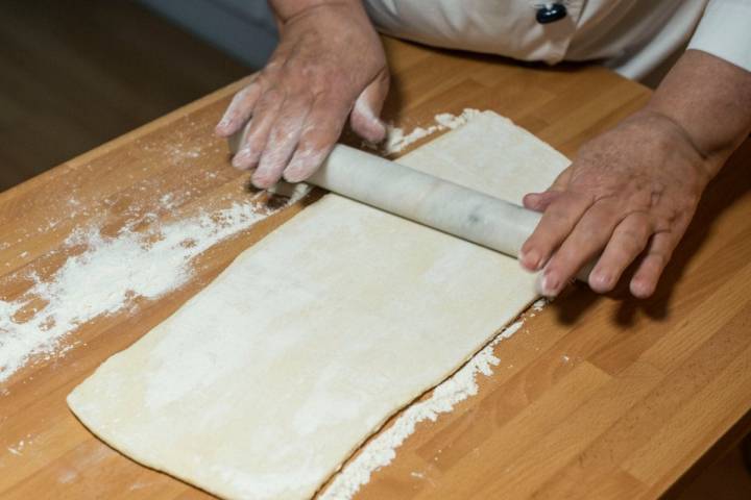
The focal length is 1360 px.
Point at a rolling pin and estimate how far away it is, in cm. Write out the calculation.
Pixel: (424, 198)
Edge pixels: (236, 135), (589, 267)
Span in the image = √((589 − 236)² + (267 − 135)²) = 377 px
Physical span ≈ 36.0 cm
Distance = focal length × physical span ÷ span in the image = 1360 × 36.0 ÷ 377 = 129.9 cm
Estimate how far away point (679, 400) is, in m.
1.178
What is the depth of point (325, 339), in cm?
120.1
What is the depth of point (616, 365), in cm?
121.0
